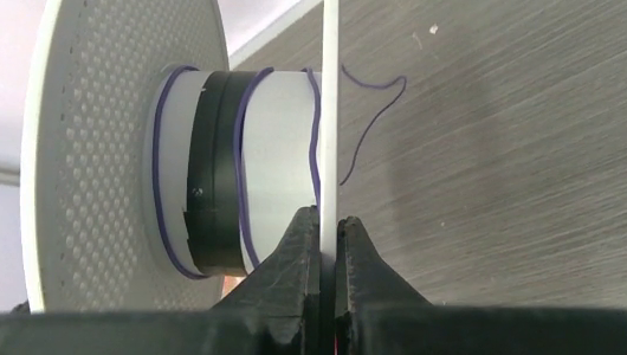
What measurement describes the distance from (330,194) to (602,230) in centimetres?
26.1

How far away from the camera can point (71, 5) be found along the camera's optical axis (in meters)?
0.122

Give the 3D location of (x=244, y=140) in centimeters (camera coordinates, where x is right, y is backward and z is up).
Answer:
(-2.2, -16.6, 1.2)

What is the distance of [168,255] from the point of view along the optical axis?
0.174 m

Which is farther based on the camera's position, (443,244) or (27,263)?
(443,244)

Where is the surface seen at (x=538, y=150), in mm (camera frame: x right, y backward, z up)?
(154, -340, 18)

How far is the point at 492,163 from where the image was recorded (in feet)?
1.191

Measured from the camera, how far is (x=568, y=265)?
314 mm

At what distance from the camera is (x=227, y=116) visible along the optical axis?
169 mm

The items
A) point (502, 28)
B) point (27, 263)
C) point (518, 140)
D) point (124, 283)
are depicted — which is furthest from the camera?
point (502, 28)

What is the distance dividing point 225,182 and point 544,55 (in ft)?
0.909

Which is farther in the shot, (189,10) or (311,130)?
(189,10)

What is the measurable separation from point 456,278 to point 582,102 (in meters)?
0.150

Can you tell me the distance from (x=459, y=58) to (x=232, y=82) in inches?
10.66

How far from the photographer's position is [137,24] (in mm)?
154

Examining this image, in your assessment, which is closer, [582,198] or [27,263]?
[27,263]

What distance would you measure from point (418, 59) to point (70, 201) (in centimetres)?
35.4

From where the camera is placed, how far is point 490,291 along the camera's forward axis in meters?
0.348

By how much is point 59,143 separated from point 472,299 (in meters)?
0.309

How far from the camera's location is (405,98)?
431 mm

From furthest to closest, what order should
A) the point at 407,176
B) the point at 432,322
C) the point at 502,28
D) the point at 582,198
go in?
the point at 407,176
the point at 502,28
the point at 582,198
the point at 432,322

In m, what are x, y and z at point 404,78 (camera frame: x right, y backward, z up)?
(0.078, -0.436, 0.085)

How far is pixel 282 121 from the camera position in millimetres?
167
